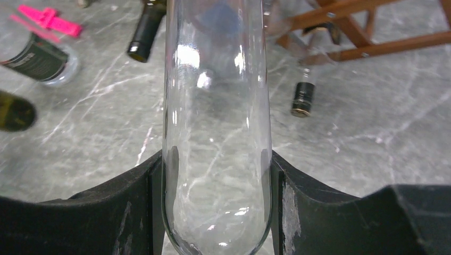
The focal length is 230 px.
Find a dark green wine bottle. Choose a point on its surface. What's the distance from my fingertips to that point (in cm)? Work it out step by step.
Where the fingertips would meet: at (220, 155), depth: about 14.9 cm
Dark green wine bottle: at (17, 110), depth: about 42.6 cm
Ahead = object depth - fingertip depth = 42.6 - 14.9 = 27.7 cm
Right of the fingertips: about -38.9 cm
Down from the fingertips: about -4.9 cm
Straight-line distance = sqrt(ahead^2 + right^2 + down^2) = sqrt(27.7^2 + (-38.9)^2 + (-4.9)^2) = 48.0 cm
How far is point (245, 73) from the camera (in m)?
0.116
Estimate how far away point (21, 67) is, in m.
0.378
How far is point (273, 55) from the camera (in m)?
0.450
